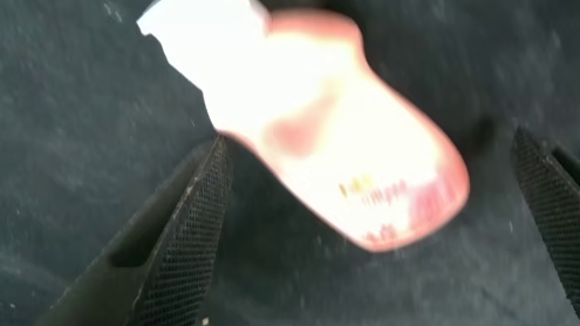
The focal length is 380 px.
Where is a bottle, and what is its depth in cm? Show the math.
Position in the image: (354, 149)
Edge pixels: (252, 150), (365, 58)
Size in the image = sqrt((365 - 252)**2 + (150 - 58)**2) = 146 px
Actual size ~ 4.3 cm
Depth = focal length * actual size / size in the image = 380 * 4.3 / 146 = 11.2 cm
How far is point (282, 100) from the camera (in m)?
0.10
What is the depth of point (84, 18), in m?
0.11
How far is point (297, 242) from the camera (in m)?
0.19
